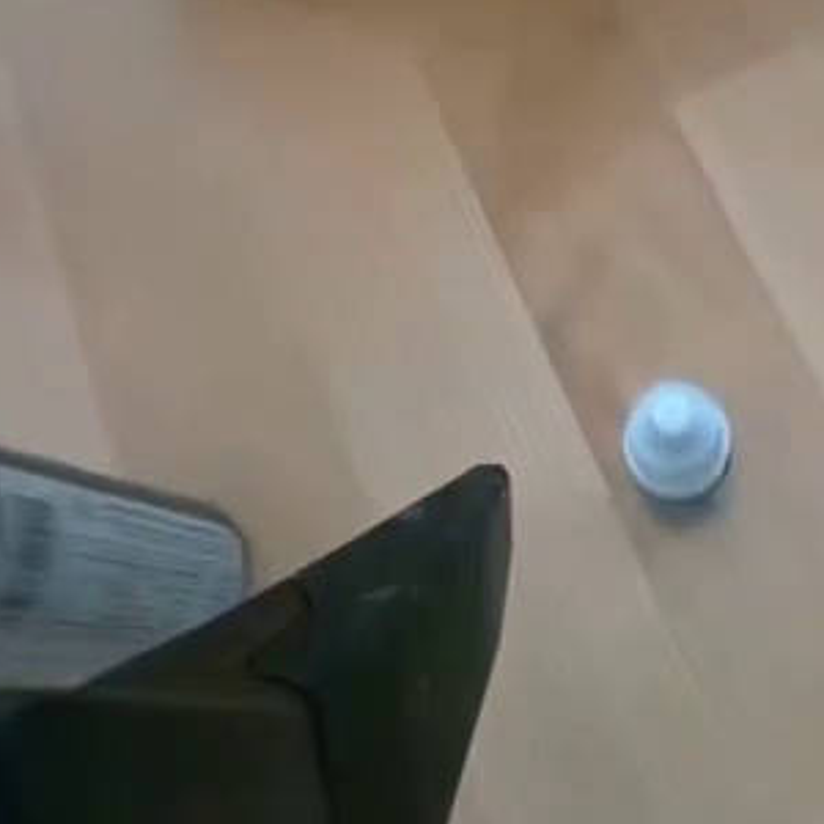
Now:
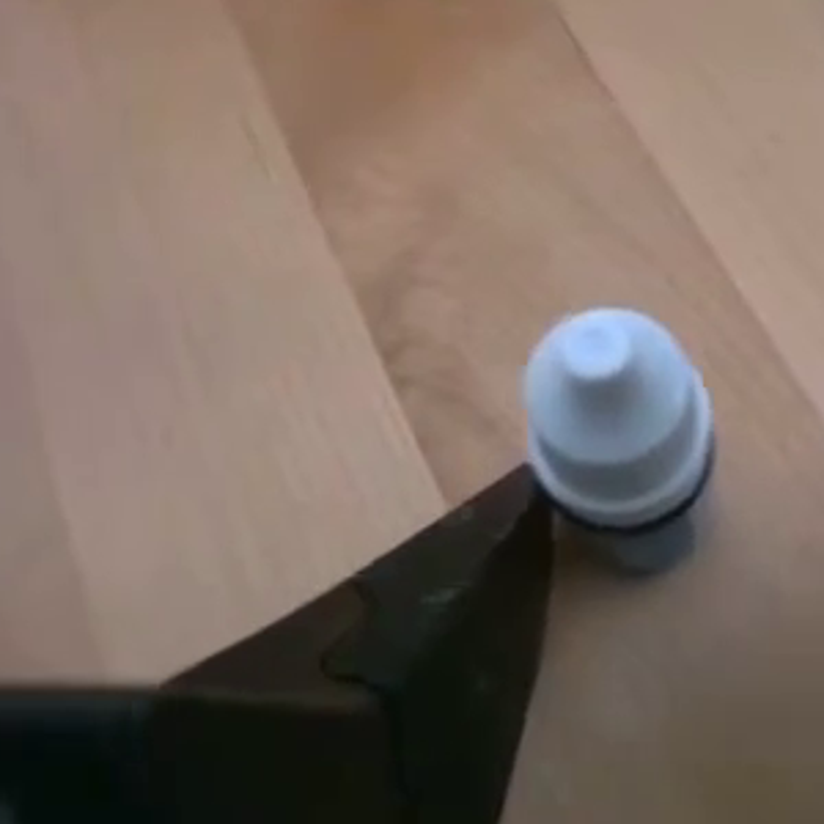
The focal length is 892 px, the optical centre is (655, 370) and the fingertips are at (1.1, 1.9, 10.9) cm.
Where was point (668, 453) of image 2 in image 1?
[704, 465]
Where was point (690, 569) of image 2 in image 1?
[723, 523]
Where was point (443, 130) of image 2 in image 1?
[591, 200]
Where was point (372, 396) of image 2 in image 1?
[547, 393]
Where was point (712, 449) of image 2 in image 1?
[729, 461]
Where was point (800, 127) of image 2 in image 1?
out of view
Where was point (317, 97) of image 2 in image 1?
[502, 170]
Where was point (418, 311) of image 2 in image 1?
[576, 335]
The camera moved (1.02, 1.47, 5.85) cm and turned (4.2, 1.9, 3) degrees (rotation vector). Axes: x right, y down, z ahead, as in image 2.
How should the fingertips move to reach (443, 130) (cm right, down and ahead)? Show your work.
Same point in image 1: (591, 200)
Lens distortion: small
Without the rotation = (591, 200) rotated by (-4.2, -1.9, -3) degrees = (555, 271)
Disparity in y = 271 - 130 = 141 px
Pixels from centre = 271 - 370 = -99 px
Depth = (focal length * move down - pixels from centre * move ahead) / disparity = (892 * 1.47 - (-99) * 5.85) / 141 = (1311.24 - (-579.15)) / 141 = 1890.39 / 141 = 13.4 cm
Right of the camera = (x - centre x) * depth / focal length = (443 - 655) * 13.4 / 892 = -3.2 cm
Down from the camera = (y - centre y) * depth / focal length = (130 - 370) * 13.4 / 892 = -3.6 cm
From the fingertips = (right, down, depth) - fingertips = (-3.2, -3.6, 13.4) - (1.1, 1.9, 10.9) = (-4.3, -5.5, 2.5) cm
Would the fingertips close on that exact spot? no
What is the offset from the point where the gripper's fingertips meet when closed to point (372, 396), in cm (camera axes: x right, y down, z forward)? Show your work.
Same point in image 1: (547, 393)
Lens distortion: small
Without the rotation = (547, 393) rotated by (-4.2, -1.9, -3) degrees = (519, 465)
Disparity in x = 519 - 372 = 147 px
Pixels from centre = 519 - 655 = -136 px
Depth = (focal length * move right - pixels from centre * move ahead) / disparity = (892 * 1.02 - (-136) * 5.85) / 147 = (909.84 - (-795.6)) / 147 = 1705.44 / 147 = 11.6 cm
Right of the camera = (x - centre x) * depth / focal length = (372 - 655) * 11.6 / 892 = -3.7 cm
Down from the camera = (y - centre y) * depth / focal length = (396 - 370) * 11.6 / 892 = 0.3 cm
From the fingertips = (right, down, depth) - fingertips = (-3.7, 0.3, 11.6) - (1.1, 1.9, 10.9) = (-4.8, -1.6, 0.7) cm
Would the fingertips close on that exact spot? maybe
